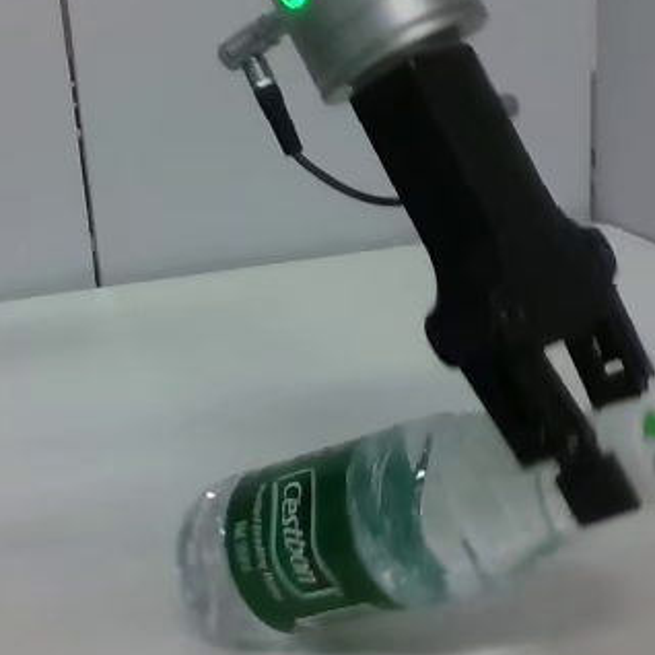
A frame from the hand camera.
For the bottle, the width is 56 mm.
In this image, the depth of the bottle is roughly 388 mm.
